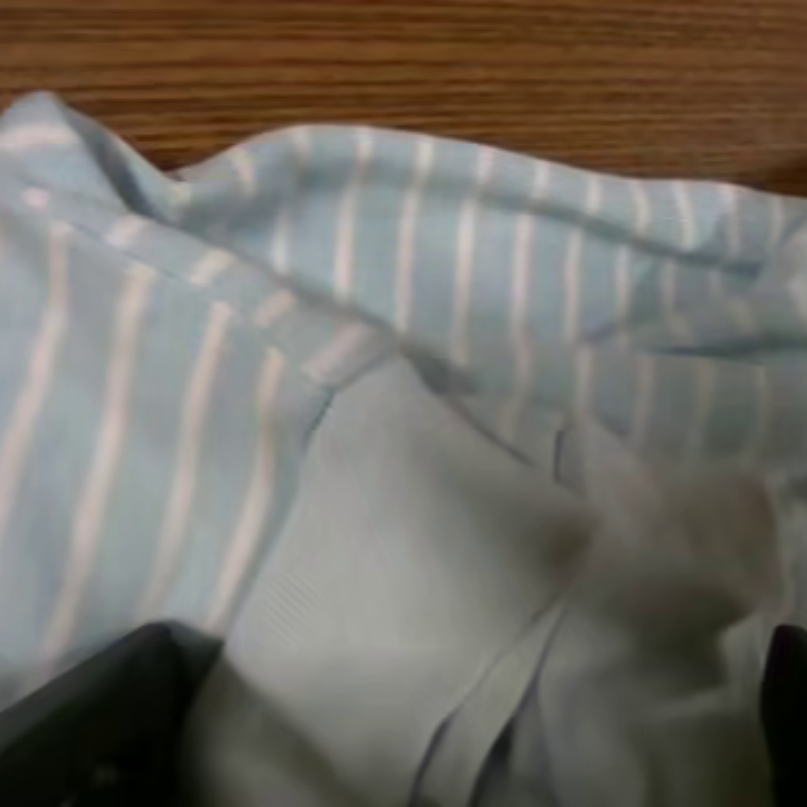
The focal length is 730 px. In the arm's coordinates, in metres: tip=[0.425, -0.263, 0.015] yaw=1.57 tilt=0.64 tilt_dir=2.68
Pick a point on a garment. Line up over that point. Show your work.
Garment: at (545, 359)
Going straight down, the gripper lands at: (471, 663)
Error right in the image ≈ 0.016 m
Error up in the image ≈ 0.043 m
Image right, in the arm's axes = (cos(yaw), sin(yaw)) = (cos(1.57), sin(1.57)) = (0.001, 1.000)
Image up, in the arm's axes = (-sin(yaw), cos(yaw)) = (-1.000, 0.001)
Move = error right × image right + error up × image up = 0.016 × (0.001, 1.000) + 0.043 × (-1.000, 0.001) = (-0.043, 0.016) m
New position = tip + move = (0.425, -0.263) + (-0.043, 0.016) = (0.382, -0.247) m
Length of the move = √((-0.043)² + 0.016²) = 0.046 m
Lined up before moving (within 0.02 m)? 0.046 ≥ 0.02, so no
